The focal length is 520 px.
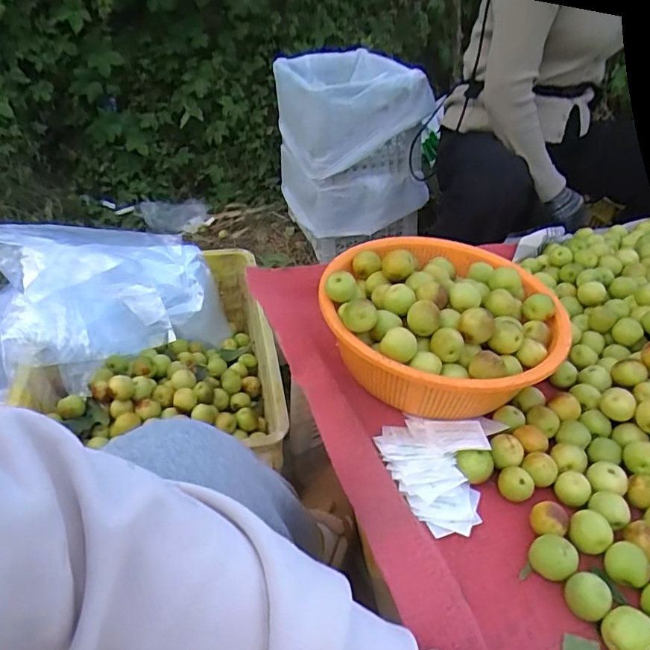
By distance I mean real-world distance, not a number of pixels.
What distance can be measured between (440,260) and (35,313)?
574 mm

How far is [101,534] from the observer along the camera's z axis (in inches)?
9.61

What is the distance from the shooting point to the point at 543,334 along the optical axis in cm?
56.9

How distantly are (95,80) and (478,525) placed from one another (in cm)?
178.9

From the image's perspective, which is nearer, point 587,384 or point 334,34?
point 587,384

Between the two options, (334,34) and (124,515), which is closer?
(124,515)

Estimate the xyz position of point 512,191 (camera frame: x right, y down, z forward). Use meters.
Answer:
(0.326, -0.231, 0.907)

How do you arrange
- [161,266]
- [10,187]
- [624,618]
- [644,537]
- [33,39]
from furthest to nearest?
[10,187] > [33,39] > [161,266] > [644,537] > [624,618]

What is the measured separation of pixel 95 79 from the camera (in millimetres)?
1685

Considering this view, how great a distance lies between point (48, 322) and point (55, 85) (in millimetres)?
1069

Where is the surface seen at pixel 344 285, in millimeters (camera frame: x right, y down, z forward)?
(21, -42, 549)

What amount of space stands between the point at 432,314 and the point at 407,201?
0.985 m

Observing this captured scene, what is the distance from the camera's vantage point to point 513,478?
0.482 metres

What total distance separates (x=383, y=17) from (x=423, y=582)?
232.3cm

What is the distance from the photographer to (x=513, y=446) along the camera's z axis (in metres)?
0.502

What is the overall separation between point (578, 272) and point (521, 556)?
43.8 cm

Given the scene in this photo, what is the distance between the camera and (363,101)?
1.291m

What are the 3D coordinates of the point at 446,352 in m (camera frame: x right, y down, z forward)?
(0.118, 0.027, 0.508)

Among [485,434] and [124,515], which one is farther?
[485,434]

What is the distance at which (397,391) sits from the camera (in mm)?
525

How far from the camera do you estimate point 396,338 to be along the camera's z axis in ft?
1.641

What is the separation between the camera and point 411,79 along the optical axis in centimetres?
125.5

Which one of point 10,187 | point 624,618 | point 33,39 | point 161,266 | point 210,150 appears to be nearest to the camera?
point 624,618
